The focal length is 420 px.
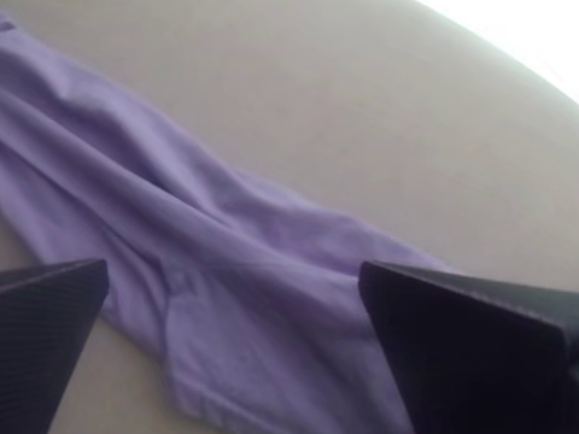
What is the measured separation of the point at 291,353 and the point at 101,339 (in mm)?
140

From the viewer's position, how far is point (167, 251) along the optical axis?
0.942 feet

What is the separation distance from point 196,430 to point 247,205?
0.547 ft

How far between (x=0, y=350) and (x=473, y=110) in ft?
1.058

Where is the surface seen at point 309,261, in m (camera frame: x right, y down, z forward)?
(0.013, 0.029, 0.273)

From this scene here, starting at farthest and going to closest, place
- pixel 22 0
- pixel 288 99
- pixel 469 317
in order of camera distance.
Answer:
pixel 22 0, pixel 288 99, pixel 469 317

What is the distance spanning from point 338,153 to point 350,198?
0.111 ft

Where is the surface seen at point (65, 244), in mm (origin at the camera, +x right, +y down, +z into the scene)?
(-175, 26, 294)

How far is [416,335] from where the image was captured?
0.279 feet

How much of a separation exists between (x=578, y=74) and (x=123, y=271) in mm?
420

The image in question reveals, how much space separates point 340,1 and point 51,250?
12.66 inches

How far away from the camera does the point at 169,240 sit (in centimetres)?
28.6

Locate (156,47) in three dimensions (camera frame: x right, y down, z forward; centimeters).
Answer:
(-11.5, -14.8, 32.7)

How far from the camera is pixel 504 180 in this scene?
280 mm

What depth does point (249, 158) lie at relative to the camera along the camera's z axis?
0.981 ft

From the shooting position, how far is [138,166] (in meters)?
0.287

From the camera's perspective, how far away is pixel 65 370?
79 millimetres

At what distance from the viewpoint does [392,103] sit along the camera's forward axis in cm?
29.9

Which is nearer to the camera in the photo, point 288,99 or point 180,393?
point 180,393

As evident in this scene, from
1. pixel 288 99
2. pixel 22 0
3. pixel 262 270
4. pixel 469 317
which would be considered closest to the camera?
pixel 469 317

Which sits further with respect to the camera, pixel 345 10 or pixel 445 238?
pixel 345 10

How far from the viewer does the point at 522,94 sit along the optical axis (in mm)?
292

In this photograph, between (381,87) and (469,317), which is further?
(381,87)
